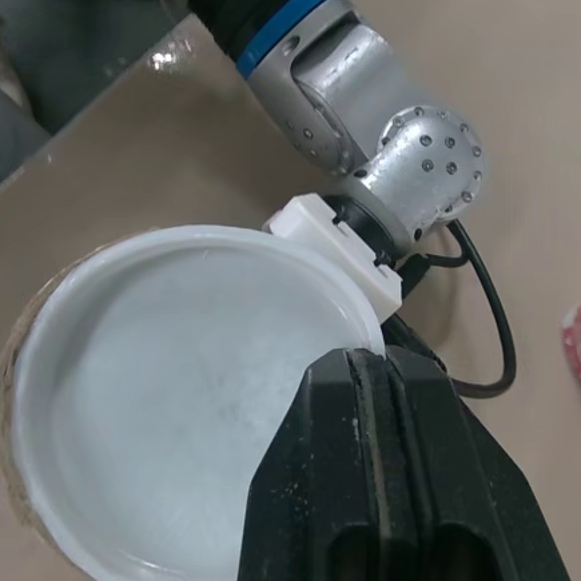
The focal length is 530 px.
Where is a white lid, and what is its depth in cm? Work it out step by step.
Position in the image: (164, 357)
Edge pixels: (72, 562), (269, 236)
Apparent size = √((269 − 72)² + (562 − 236)²) = 381 px
True size ≈ 6.7 cm
Distance = focal length × true size / apparent size = 530 × 6.7 / 381 = 9.3 cm
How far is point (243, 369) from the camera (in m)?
0.11
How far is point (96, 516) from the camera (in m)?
0.09
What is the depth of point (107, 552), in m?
0.09
